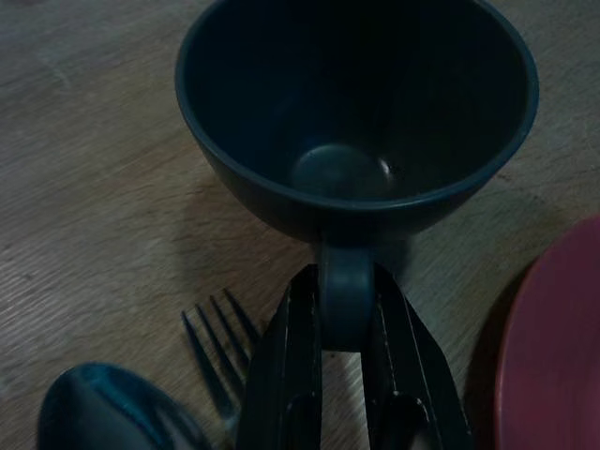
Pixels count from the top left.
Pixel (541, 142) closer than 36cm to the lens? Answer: yes
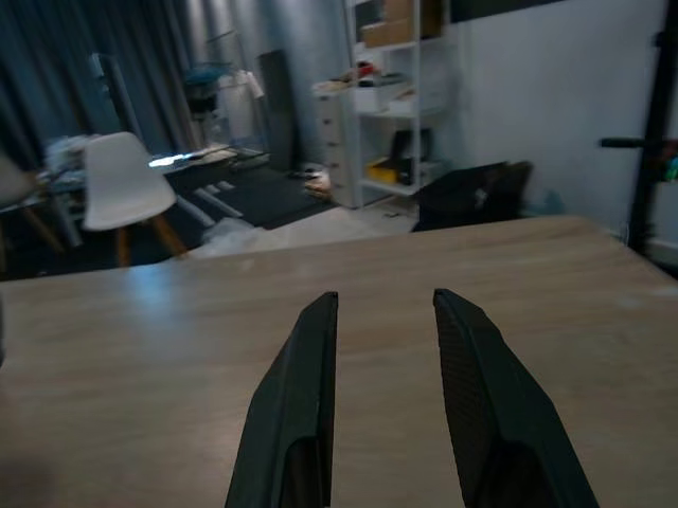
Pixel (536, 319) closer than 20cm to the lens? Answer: no
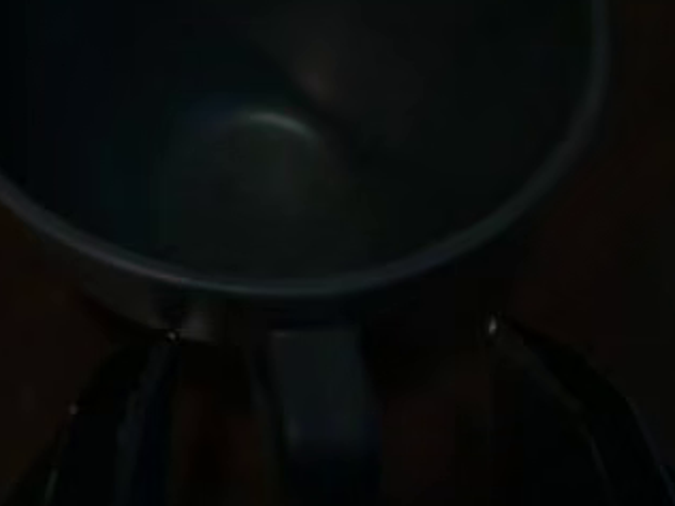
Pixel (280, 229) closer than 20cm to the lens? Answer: yes
